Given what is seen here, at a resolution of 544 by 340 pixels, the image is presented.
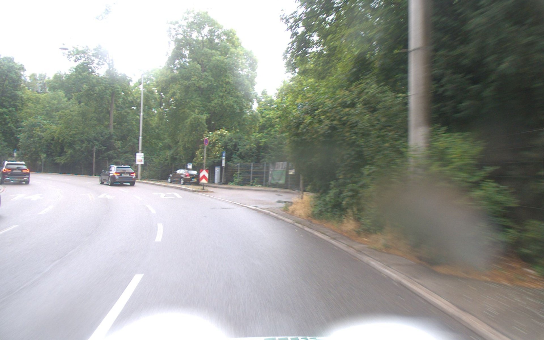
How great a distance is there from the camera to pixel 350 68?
1316 cm

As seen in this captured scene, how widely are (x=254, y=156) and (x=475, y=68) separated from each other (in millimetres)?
32273

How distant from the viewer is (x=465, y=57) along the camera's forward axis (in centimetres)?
870

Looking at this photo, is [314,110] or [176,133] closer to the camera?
[314,110]

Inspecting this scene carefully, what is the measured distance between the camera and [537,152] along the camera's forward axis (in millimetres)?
6689

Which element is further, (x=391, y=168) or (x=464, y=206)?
(x=391, y=168)

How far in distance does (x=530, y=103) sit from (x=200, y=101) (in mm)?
42791

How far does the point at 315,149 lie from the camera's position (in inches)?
494

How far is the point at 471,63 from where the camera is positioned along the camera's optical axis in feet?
27.8

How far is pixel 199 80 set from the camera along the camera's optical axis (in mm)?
55476

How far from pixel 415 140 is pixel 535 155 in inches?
71.8

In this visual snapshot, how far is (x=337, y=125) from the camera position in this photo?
466 inches

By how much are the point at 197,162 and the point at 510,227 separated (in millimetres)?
42366

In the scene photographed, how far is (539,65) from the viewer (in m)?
7.14

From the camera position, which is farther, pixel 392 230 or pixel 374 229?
pixel 374 229

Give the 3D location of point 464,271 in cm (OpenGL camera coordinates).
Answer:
(264, -139, -642)

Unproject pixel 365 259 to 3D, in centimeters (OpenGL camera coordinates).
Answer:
(148, -147, -762)

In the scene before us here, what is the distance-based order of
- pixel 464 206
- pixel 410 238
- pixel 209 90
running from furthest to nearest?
1. pixel 209 90
2. pixel 410 238
3. pixel 464 206

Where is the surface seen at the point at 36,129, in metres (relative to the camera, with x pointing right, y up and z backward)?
(-34.94, 5.18, -66.73)

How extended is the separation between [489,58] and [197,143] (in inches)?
2048

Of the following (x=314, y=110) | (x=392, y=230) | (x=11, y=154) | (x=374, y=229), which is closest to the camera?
(x=392, y=230)

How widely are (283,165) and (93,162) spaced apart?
117ft

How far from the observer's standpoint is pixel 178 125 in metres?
51.5
